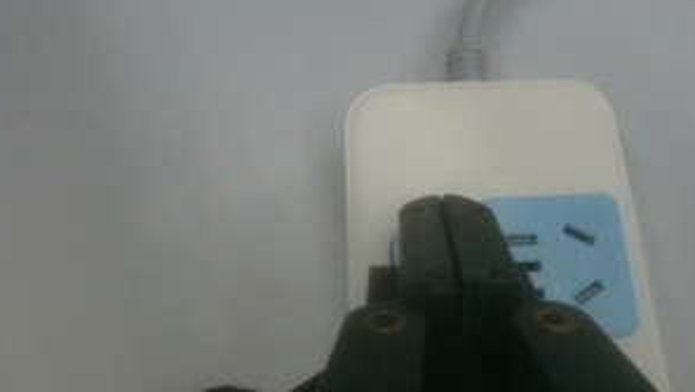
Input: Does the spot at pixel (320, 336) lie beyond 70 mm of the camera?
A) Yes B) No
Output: A)
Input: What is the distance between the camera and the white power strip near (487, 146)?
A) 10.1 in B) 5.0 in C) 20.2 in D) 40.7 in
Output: B)
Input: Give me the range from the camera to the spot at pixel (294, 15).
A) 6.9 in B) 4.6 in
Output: A)
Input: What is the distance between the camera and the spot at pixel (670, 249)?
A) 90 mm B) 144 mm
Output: B)
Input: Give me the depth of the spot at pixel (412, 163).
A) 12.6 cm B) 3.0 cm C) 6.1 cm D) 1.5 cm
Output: A)
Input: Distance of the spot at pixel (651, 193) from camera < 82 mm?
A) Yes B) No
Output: B)
